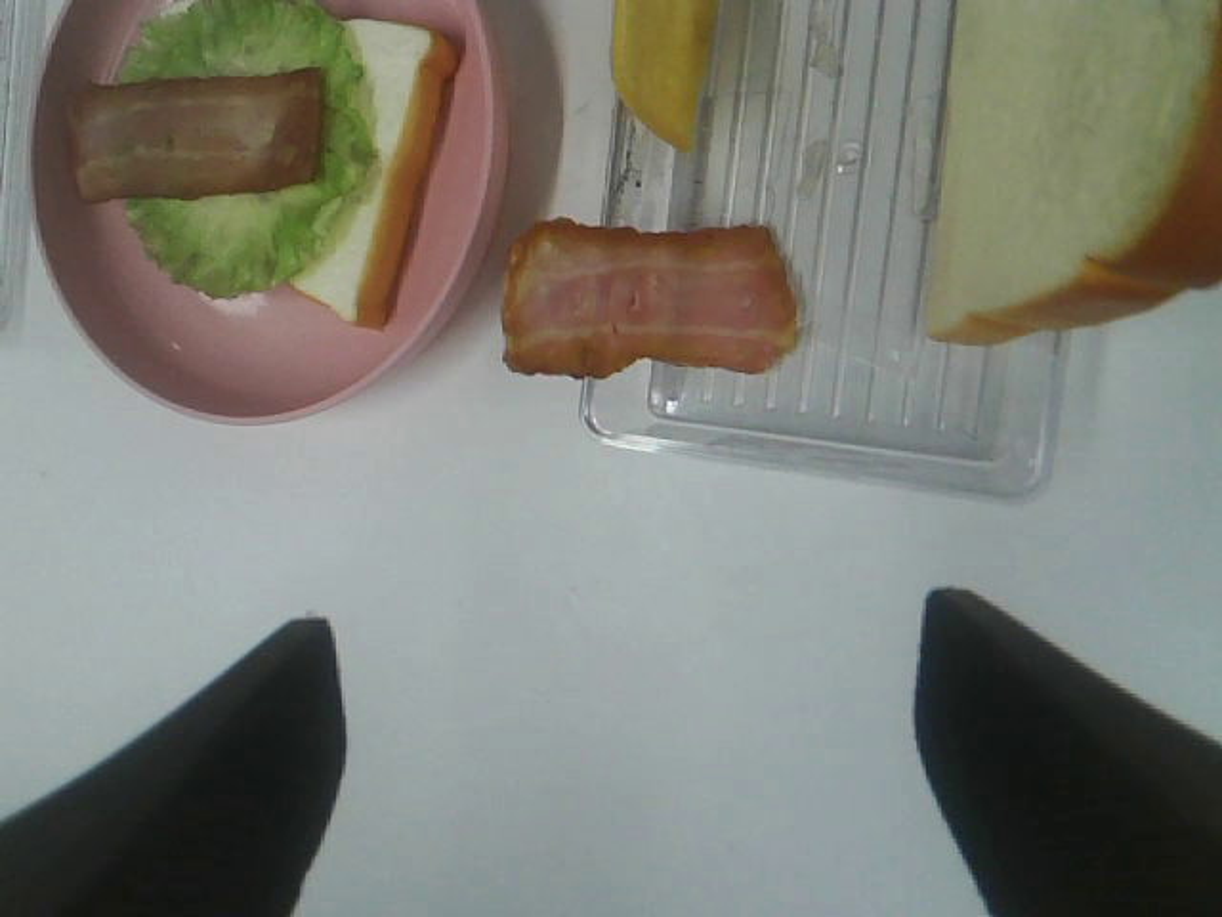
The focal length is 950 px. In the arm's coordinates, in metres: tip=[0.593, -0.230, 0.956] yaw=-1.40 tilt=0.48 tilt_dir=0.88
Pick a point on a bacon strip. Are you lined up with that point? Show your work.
Bacon strip: at (600, 300)
Spot straight below the gripper: (795, 513)
Gap right in the image ≈ -0.048 m
Gap up in the image ≈ 0.065 m
Image right, in the arm's axes = (cos(yaw), sin(yaw)) = (cos(-1.40), sin(-1.40)) = (0.170, -0.985)
Image up, in the arm's axes = (-sin(yaw), cos(yaw)) = (0.985, 0.170)
Move = gap right × image right + gap up × image up = -0.048 × (0.170, -0.985) + 0.065 × (0.985, 0.170) = (0.056, 0.058) m
Target = tip + move = (0.593, -0.230) + (0.056, 0.058) = (0.649, -0.172) m
Length of the move = √(0.056² + 0.058²) = 0.081 m
Lined up (within 0.02 m)? 0.081 ≥ 0.02, so no
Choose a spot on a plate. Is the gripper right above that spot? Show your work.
Plate: at (260, 358)
Spot straight below the gripper: (795, 513)
Gap right in the image ≈ -0.204 m
Gap up in the image ≈ 0.053 m
Image right, in the arm's axes = (cos(yaw), sin(yaw)) = (cos(-1.40), sin(-1.40)) = (0.170, -0.985)
Image up, in the arm's axes = (-sin(yaw), cos(yaw)) = (0.985, 0.170)
Move = gap right × image right + gap up × image up = -0.204 × (0.170, -0.985) + 0.053 × (0.985, 0.170) = (0.018, 0.210) m
Target = tip + move = (0.593, -0.230) + (0.018, 0.210) = (0.611, -0.020) m
Length of the move = √(0.018² + 0.210²) = 0.211 m
Lined up (within 0.02 m)? 0.211 ≥ 0.02, so no
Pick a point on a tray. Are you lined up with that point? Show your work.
Tray: at (821, 119)
Spot straight below the gripper: (795, 513)
Gap right in the image ≈ 0.008 m
Gap up in the image ≈ 0.129 m
Image right, in the arm's axes = (cos(yaw), sin(yaw)) = (cos(-1.40), sin(-1.40)) = (0.170, -0.985)
Image up, in the arm's axes = (-sin(yaw), cos(yaw)) = (0.985, 0.170)
Move = gap right × image right + gap up × image up = 0.008 × (0.170, -0.985) + 0.129 × (0.985, 0.170) = (0.128, 0.014) m
Target = tip + move = (0.593, -0.230) + (0.128, 0.014) = (0.721, -0.216) m
Length of the move = √(0.128² + 0.014²) = 0.129 m
Lined up (within 0.02 m)? 0.129 ≥ 0.02, so no
